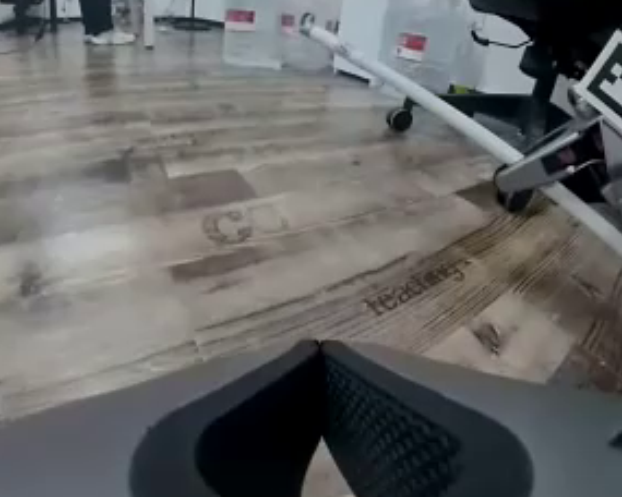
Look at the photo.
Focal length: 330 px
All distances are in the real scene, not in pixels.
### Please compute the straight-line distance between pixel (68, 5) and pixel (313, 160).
5622 mm.

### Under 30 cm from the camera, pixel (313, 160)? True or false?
False.

